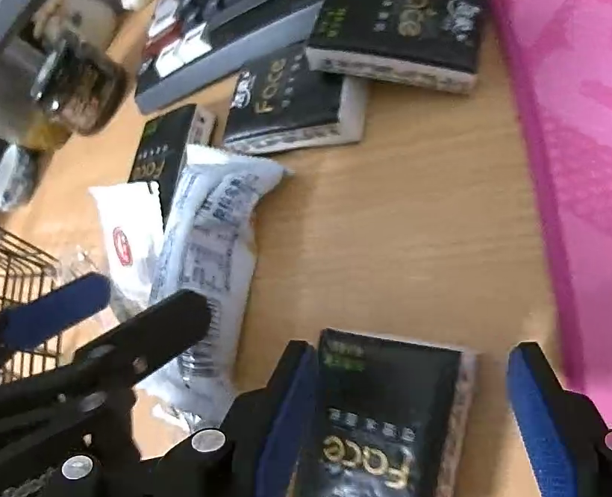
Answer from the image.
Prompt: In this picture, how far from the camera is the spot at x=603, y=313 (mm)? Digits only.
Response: 113

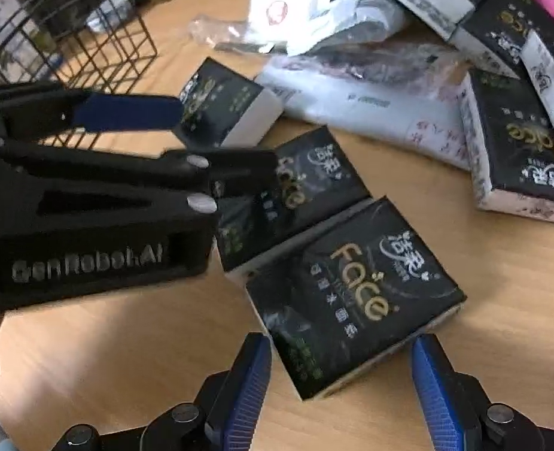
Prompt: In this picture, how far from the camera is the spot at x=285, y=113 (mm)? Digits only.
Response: 186

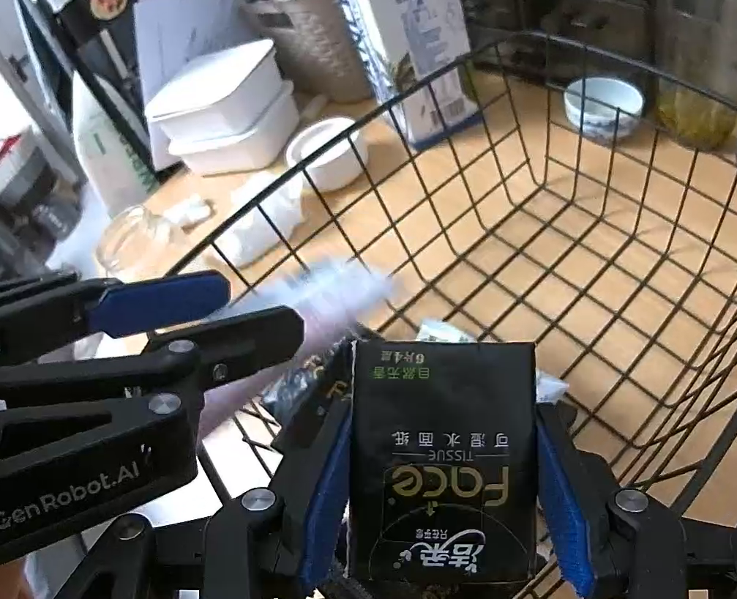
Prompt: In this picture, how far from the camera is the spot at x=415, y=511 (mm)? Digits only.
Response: 98

